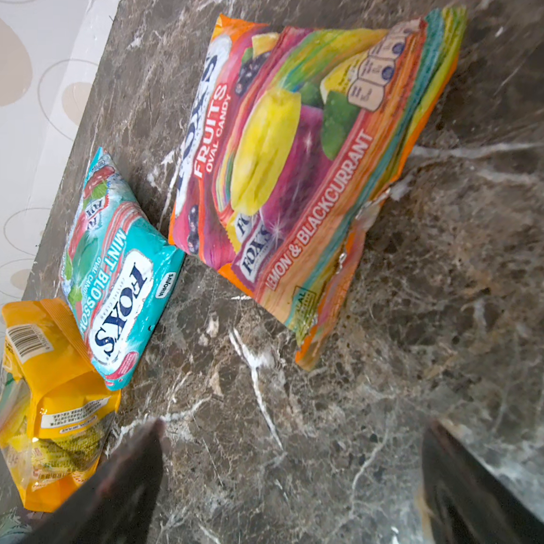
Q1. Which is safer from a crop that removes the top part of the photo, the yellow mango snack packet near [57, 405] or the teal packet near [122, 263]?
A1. the yellow mango snack packet

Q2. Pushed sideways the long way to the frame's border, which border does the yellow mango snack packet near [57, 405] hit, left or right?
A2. right

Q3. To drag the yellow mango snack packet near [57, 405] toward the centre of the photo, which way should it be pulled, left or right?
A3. right

